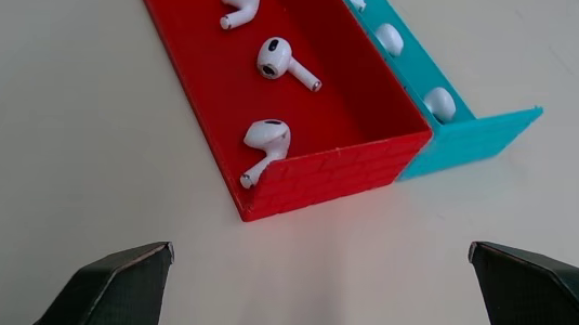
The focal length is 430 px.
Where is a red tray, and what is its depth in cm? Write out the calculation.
Location: (360, 130)
Edges: (193, 107), (363, 31)
Size in pixels = √((363 - 193)² + (107 - 31)²) = 186 px
Actual size ≈ 9.9 cm
Depth = focal length × actual size / size in pixels = 430 × 9.9 / 186 = 22.9 cm
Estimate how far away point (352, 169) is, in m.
0.193
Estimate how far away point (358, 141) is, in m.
0.241
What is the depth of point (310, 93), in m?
0.248
